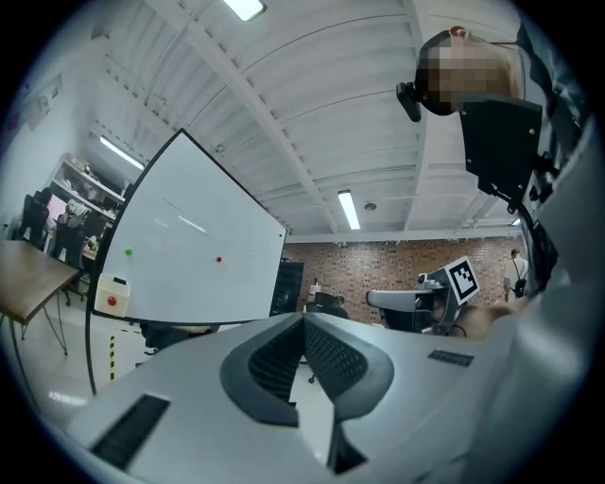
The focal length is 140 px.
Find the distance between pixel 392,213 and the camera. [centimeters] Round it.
331 centimeters
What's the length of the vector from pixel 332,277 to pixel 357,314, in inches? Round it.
46 inches
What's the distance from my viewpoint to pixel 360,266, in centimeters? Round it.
362 centimeters
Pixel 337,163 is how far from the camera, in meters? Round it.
2.28 meters
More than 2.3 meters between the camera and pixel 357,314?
yes
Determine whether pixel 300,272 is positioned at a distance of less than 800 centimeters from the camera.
yes
